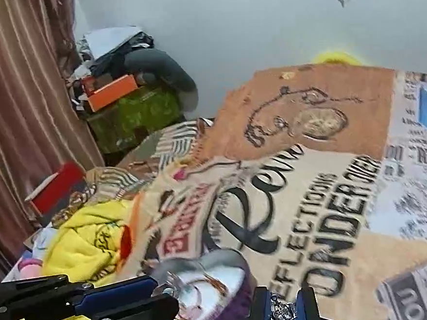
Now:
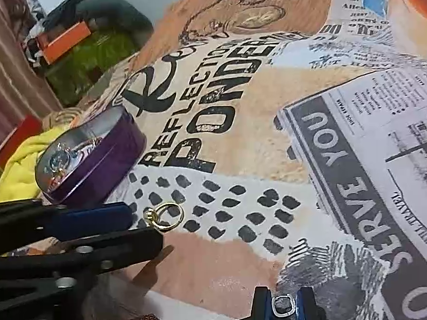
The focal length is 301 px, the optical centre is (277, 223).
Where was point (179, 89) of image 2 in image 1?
[282, 233]
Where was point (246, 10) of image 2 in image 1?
[308, 110]
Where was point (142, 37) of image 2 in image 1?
[186, 98]
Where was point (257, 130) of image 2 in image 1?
[363, 299]
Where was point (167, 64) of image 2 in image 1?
[262, 194]
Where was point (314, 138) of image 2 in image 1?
[405, 312]
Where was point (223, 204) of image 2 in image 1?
out of view
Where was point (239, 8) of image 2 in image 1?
[301, 107]
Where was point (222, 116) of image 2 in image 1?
[333, 281]
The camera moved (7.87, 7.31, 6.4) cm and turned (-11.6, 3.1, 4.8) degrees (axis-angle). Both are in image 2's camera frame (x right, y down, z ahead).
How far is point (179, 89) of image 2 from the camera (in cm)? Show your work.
Same point in image 1: (282, 233)
Lens distortion: too large to triangulate
Estimated depth ~ 25.3 cm
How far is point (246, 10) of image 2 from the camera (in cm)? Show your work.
Same point in image 1: (308, 110)
Lens distortion: too large to triangulate
Estimated depth ~ 53.3 cm
